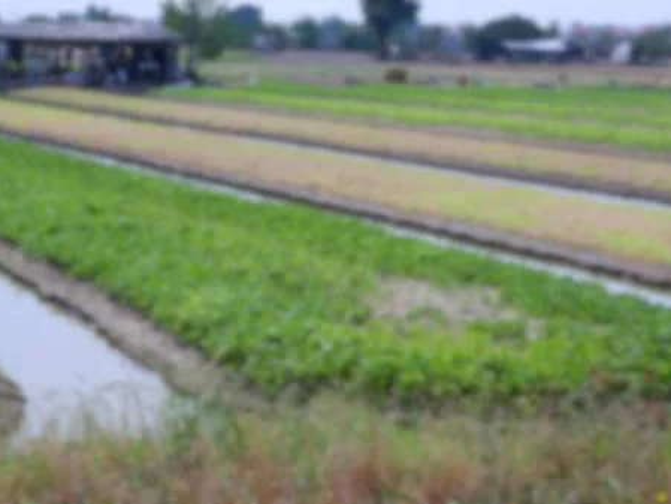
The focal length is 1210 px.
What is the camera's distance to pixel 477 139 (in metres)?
24.3

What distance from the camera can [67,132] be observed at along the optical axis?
24.4 metres

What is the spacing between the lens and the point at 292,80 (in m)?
45.9

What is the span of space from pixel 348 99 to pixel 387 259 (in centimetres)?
2469

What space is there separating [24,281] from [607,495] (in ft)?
25.6

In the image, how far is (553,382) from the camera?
7515 millimetres

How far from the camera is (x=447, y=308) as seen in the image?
375 inches

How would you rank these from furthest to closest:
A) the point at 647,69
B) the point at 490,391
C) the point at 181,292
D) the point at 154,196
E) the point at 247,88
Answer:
the point at 647,69, the point at 247,88, the point at 154,196, the point at 181,292, the point at 490,391

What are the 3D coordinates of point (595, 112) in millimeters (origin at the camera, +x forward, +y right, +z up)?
(29695, 6352, 3397)

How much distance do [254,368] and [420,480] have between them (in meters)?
3.54

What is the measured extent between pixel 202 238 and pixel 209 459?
7113 millimetres

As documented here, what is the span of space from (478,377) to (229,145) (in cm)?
1499

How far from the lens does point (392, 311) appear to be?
931 cm

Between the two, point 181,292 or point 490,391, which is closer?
point 490,391

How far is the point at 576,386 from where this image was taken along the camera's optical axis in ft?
24.5

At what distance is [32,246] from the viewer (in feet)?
39.0

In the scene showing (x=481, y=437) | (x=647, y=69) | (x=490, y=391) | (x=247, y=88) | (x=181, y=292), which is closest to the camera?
(x=481, y=437)

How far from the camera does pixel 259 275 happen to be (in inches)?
397

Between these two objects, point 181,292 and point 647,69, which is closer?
point 181,292

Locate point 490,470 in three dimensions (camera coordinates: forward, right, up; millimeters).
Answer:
(4525, 580, -814)

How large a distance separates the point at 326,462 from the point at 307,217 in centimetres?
881

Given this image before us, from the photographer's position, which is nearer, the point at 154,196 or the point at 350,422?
the point at 350,422

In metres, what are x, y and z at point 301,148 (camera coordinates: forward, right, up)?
(22.79, -0.65, 1.95)
